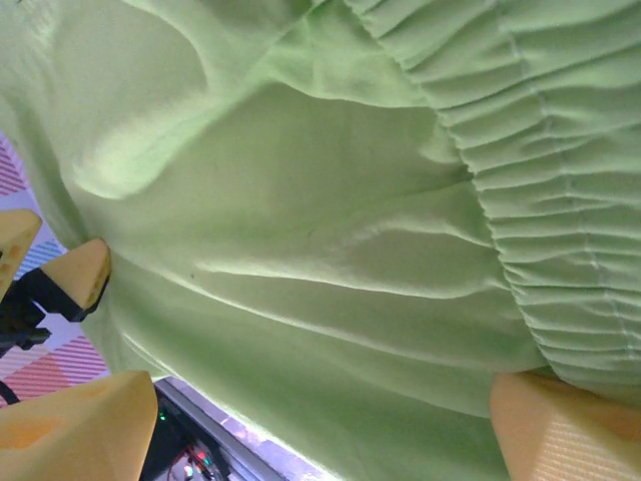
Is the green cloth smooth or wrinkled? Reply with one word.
Wrinkled
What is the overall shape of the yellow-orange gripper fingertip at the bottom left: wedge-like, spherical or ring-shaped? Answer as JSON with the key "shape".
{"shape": "wedge-like"}
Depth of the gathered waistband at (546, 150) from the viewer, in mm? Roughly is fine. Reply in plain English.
Estimated at 64 mm.
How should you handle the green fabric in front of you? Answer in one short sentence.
Pinch it gently and lift slowly so it doesn't snag or slip.
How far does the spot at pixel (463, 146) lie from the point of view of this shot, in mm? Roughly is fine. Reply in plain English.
That's 72 mm.
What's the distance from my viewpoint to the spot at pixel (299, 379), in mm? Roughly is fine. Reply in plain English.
I'd say 150 mm.
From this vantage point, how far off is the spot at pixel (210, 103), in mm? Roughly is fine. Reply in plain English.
That's 118 mm.
